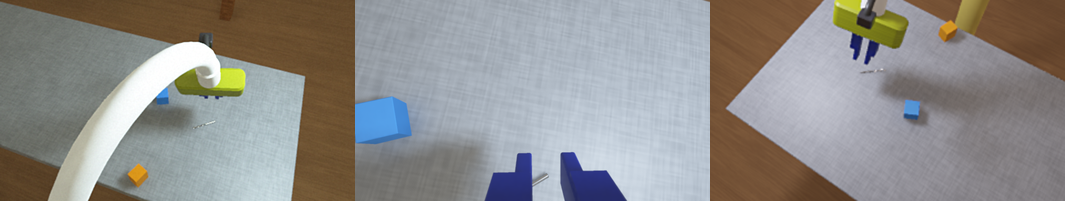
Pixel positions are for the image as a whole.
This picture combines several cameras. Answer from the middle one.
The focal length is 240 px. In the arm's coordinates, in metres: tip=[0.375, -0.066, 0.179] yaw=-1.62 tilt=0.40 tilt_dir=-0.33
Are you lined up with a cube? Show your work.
Cube: pixel (381, 121)
Spot straight below the gripper: (529, 161)
Offset right in the image ≈ -0.144 m
Offset up in the image ≈ 0.042 m
Image right, in the arm's axes = (cos(yaw), sin(yaw)) = (cos(-1.62), sin(-1.62)) = (-0.049, -0.999)
Image up, in the arm's axes = (-sin(yaw), cos(yaw)) = (0.999, -0.049)
Move = offset right × image right + offset up × image up = -0.144 × (-0.049, -0.999) + 0.042 × (0.999, -0.049) = (0.049, 0.142) m
Target = tip + move = (0.375, -0.066) + (0.049, 0.142) = (0.424, 0.076) m
Length of the move = √(0.049² + 0.142²) = 0.150 m
Lined up (within 0.02 m)? 0.150 ≥ 0.02, so no
